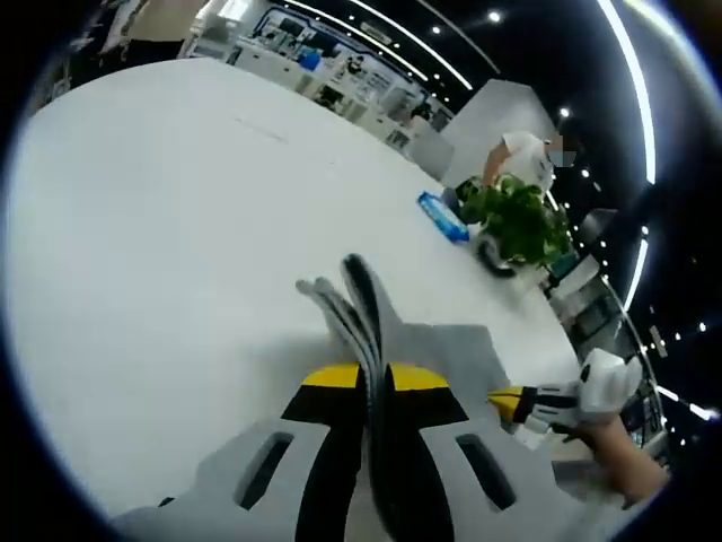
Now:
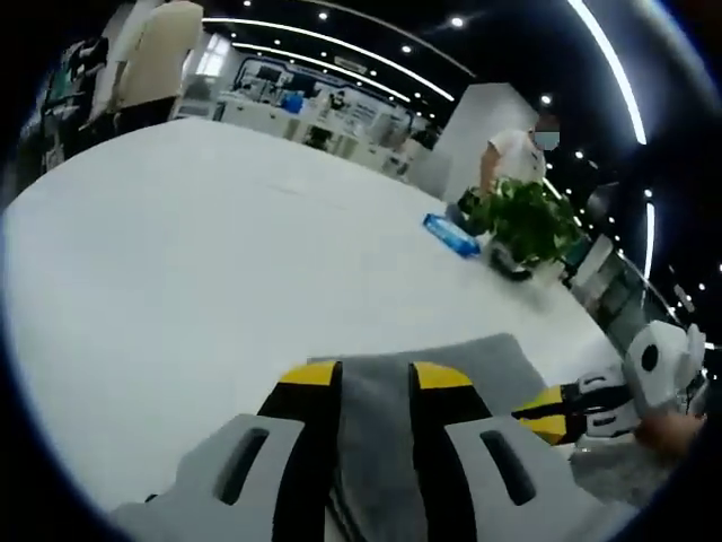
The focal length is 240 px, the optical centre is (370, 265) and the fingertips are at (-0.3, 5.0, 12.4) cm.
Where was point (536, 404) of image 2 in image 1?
[497, 392]
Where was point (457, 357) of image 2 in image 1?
[429, 337]
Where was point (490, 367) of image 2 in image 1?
[460, 353]
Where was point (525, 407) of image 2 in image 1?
[488, 392]
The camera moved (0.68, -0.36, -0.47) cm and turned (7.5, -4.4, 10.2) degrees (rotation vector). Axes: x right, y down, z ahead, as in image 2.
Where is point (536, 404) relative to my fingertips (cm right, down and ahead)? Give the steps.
Match in image 1: (497, 392)
Lens distortion: too large to triangulate
Depth by eye ≈ 14.4 cm
Right of the camera ≈ 14.5 cm
Down from the camera ≈ 12.1 cm
From the fingertips = (right, down, depth) − fingertips = (14.5, 12.1, 14.4) − (-0.3, 5.0, 12.4) = (14.8, 7.1, 2.0) cm
Would closing now pinch that exact spot? no
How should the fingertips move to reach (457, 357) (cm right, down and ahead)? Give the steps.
Match in image 1: (429, 337)
Lens distortion: too large to triangulate
Depth by eye ≈ 27.0 cm
Right of the camera ≈ 10.9 cm
Down from the camera ≈ 11.5 cm
From the fingertips = (right, down, depth) − fingertips = (10.9, 11.5, 27.0) − (-0.3, 5.0, 12.4) = (11.2, 6.5, 14.6) cm
Would closing now pinch that exact spot? no
